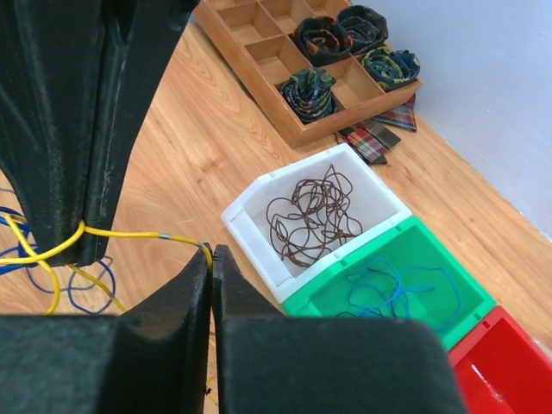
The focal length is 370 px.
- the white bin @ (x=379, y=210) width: 0.119m
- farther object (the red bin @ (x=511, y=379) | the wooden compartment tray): The wooden compartment tray
